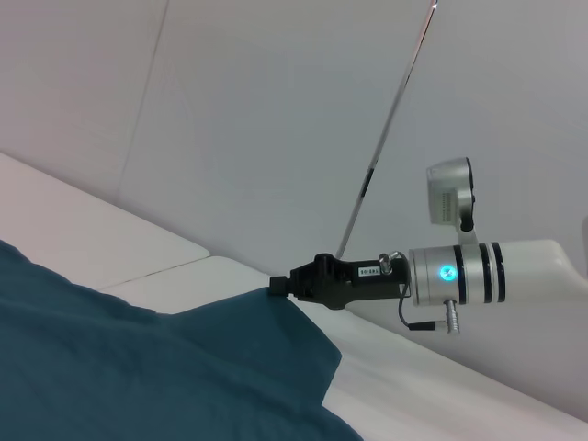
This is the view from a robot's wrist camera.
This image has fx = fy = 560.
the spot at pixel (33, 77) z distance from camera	948 mm
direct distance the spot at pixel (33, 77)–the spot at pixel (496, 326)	824 mm
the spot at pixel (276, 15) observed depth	796 mm
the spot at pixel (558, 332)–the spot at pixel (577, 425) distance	113 mm
